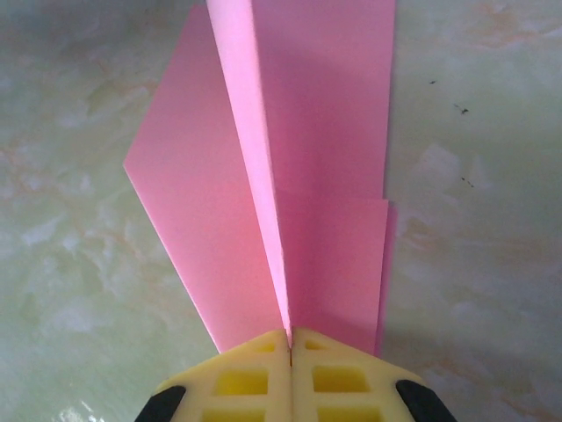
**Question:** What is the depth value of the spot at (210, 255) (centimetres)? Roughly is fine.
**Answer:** Approximately 11 cm.

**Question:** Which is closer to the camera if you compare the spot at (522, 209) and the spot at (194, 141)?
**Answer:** The spot at (522, 209).

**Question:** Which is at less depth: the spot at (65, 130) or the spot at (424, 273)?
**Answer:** The spot at (424, 273).

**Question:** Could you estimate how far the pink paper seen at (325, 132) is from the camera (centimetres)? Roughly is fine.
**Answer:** Approximately 12 cm.

